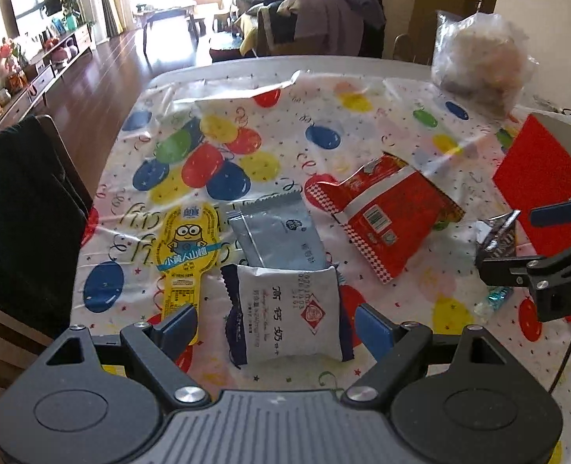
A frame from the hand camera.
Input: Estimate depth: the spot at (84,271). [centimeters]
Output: Approx. 20.2 centimetres
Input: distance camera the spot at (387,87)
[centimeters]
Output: Approx. 41.4 centimetres
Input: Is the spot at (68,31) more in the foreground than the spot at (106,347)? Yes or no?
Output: No
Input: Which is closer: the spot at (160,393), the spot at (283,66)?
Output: The spot at (160,393)
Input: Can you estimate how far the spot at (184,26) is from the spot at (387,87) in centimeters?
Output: Approx. 350.9 centimetres
